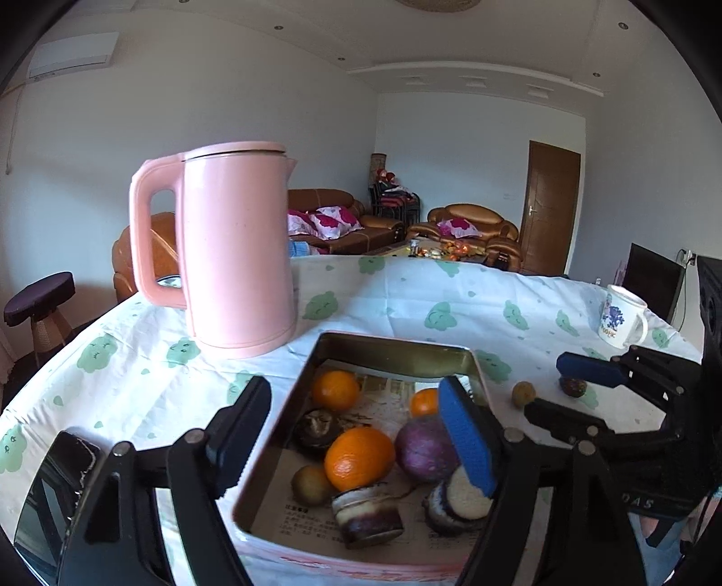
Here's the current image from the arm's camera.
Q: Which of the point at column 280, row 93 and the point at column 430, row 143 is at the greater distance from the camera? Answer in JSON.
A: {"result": "point at column 430, row 143"}
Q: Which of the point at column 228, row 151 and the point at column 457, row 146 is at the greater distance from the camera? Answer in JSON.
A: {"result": "point at column 457, row 146"}
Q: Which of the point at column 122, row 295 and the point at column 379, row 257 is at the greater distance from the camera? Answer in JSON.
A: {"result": "point at column 122, row 295"}
